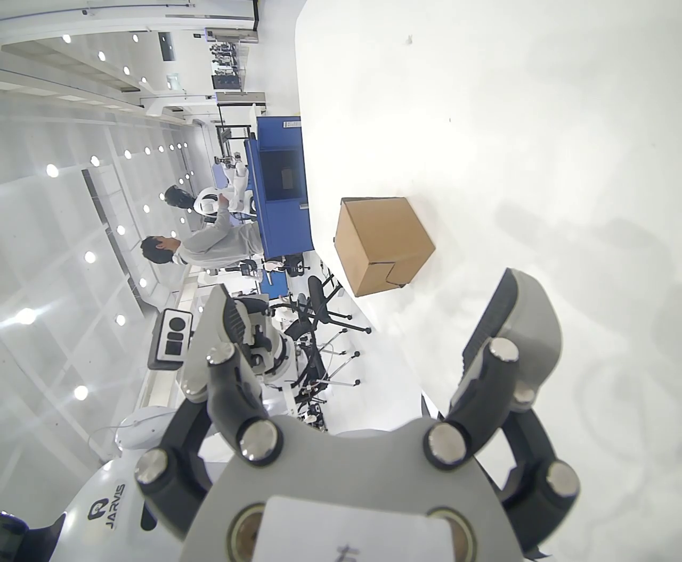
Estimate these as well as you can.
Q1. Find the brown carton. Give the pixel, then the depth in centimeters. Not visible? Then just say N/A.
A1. [381, 244], 27 centimeters

